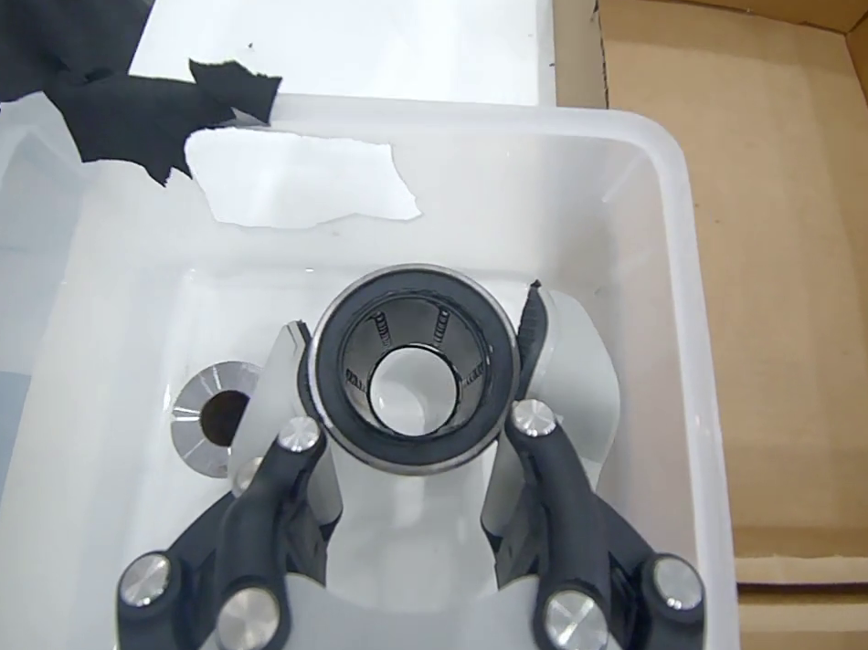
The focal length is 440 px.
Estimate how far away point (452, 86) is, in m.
0.248
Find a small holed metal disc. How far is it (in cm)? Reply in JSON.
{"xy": [209, 409], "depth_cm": 14.4}
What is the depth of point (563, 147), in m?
0.127
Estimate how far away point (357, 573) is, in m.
0.176
